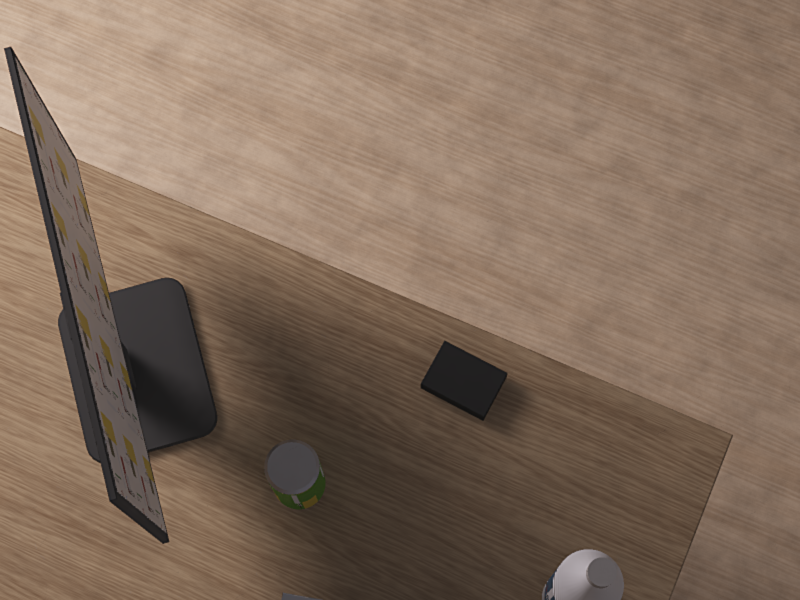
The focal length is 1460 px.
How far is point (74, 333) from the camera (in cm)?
145.0
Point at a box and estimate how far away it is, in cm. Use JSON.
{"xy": [463, 380], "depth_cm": 185.7}
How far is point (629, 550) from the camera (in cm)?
181.8
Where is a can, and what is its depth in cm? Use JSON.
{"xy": [295, 474], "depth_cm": 172.7}
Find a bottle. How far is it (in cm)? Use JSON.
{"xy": [585, 578], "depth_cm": 154.0}
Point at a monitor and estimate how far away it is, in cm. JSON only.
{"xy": [95, 337], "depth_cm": 155.7}
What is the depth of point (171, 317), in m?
1.90
